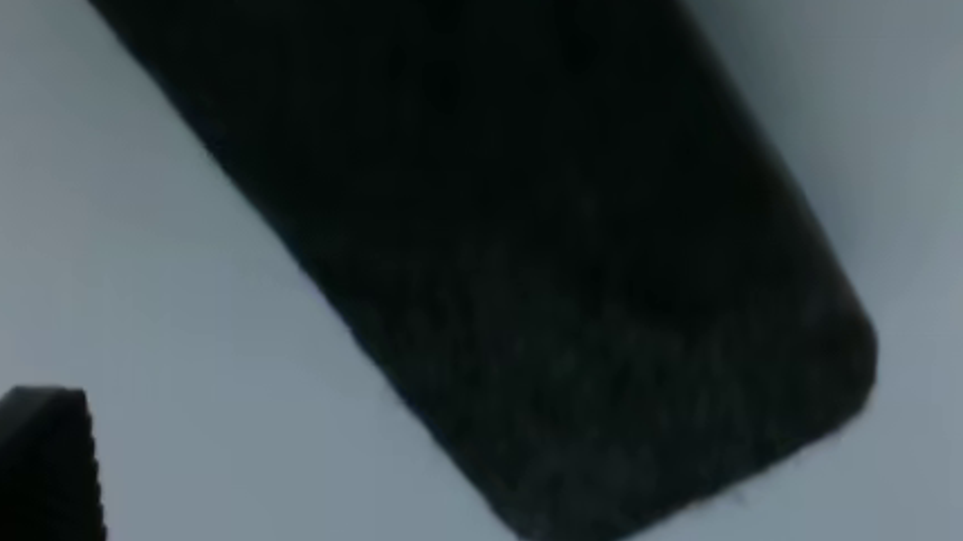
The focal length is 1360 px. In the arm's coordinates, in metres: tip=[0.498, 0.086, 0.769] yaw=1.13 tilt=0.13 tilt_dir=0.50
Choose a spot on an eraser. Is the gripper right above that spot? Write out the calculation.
Eraser: at (432, 37)
Going straight down, the gripper lands at: (534, 248)
Gap right in the picture ≈ -0.010 m
Gap up in the picture ≈ 0.025 m
Picture right, in the arm's axes = (cos(yaw), sin(yaw)) = (cos(1.13), sin(1.13)) = (0.427, 0.904)
Picture up, in the arm's axes = (-sin(yaw), cos(yaw)) = (-0.904, 0.427)
Move = gap right × picture right + gap up × picture up = -0.010 × (0.427, 0.904) + 0.025 × (-0.904, 0.427) = (-0.027, 0.002) m
Target = tip + move = (0.498, 0.086) + (-0.027, 0.002) = (0.471, 0.088) m
Distance to move = √((-0.027)² + 0.002²) = 0.027 m
Lined up (within 0.02 m)? 0.027 ≥ 0.02, so no
